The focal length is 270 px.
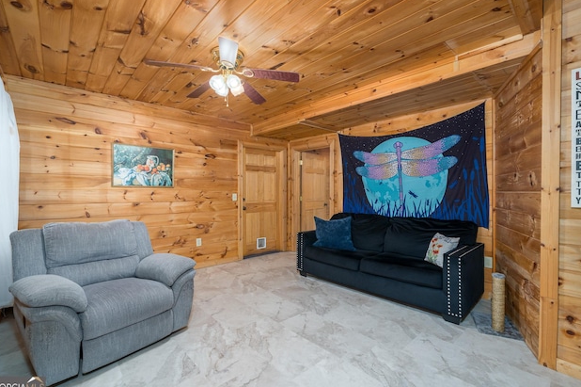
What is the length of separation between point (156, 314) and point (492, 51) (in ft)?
10.9

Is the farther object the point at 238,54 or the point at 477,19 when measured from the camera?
the point at 238,54

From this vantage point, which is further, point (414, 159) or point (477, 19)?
point (414, 159)

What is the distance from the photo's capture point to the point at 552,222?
5.82 feet

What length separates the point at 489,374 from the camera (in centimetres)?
175

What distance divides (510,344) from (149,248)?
3163mm

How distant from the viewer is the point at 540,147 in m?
1.92

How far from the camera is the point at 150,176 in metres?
3.66

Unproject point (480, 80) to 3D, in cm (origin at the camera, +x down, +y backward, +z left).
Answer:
(-103, -249, -174)

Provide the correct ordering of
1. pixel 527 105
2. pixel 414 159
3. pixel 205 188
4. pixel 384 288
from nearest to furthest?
pixel 527 105
pixel 384 288
pixel 414 159
pixel 205 188

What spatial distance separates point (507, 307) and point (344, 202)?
7.47 feet

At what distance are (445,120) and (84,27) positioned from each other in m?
3.60

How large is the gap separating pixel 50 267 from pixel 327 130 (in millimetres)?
3783

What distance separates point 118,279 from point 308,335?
1.67m

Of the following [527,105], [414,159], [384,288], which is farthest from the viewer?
[414,159]

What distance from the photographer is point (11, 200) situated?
2.42m

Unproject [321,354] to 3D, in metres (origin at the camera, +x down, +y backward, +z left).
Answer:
(1.18, -1.96, -0.22)

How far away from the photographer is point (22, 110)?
2.84m

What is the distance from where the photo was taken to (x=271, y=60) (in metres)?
2.44

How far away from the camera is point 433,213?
3358 millimetres

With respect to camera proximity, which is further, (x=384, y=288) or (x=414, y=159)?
(x=414, y=159)

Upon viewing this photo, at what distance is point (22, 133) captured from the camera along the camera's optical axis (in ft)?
9.28

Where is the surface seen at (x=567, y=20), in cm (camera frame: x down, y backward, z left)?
(-109, -172, -174)
